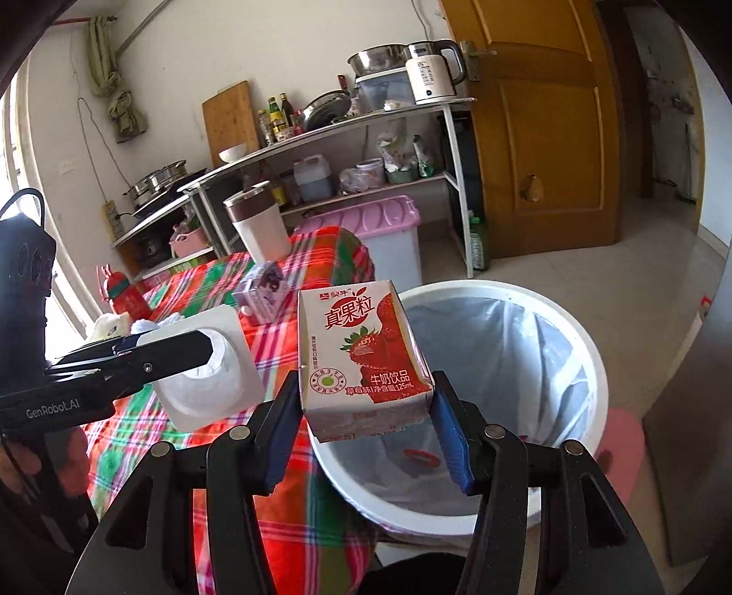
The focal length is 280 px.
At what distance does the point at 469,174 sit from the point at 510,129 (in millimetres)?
277

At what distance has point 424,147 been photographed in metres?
1.105

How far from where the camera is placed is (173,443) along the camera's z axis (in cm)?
20.9

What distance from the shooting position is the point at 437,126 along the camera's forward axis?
3.631 ft

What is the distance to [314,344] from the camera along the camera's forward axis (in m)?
0.120

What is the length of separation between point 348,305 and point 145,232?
1.637m

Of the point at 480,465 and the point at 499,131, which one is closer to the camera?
the point at 480,465

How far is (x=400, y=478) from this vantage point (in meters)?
0.246

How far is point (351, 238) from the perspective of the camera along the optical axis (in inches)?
22.21

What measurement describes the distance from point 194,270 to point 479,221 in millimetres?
1023

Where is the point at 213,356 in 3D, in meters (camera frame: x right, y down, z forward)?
(-0.084, 0.027, 0.140)

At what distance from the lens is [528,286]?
3.283 feet

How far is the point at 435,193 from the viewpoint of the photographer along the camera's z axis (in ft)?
4.284

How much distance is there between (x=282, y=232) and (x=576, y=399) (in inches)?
18.62

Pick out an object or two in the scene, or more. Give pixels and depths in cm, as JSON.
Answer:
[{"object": "trash bin", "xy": [590, 366], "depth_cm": 16.3}, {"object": "red strawberry milk carton", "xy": [362, 353], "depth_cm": 11.6}]

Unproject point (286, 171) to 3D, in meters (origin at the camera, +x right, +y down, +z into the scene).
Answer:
(-0.382, -0.679, 1.244)

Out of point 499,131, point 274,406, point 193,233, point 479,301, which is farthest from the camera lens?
point 193,233

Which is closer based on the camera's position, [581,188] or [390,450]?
[390,450]
